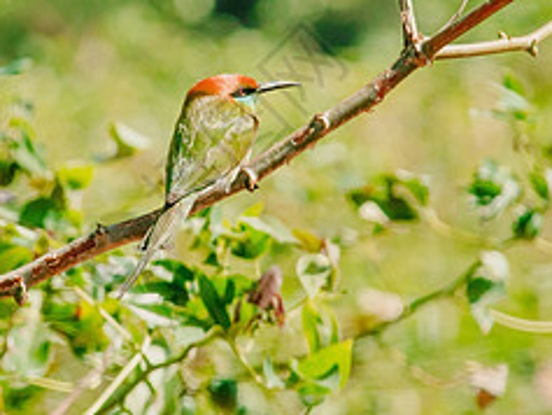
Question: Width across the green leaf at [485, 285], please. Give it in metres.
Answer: 0.027m

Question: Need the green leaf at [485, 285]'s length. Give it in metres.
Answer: 0.056m

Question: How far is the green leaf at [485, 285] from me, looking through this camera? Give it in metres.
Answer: 1.258m

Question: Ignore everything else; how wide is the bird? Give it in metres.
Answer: 0.058m

